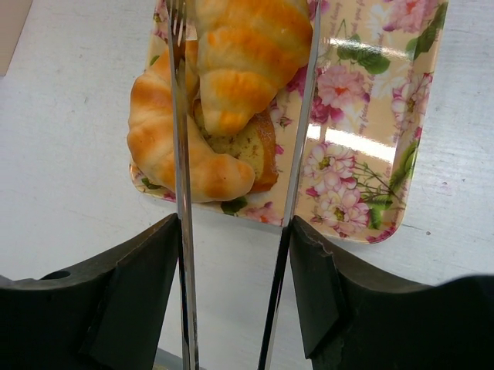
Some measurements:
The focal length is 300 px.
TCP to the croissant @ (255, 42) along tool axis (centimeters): 8.7
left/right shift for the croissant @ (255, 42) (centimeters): 1.0 to the right
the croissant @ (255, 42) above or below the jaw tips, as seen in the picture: above
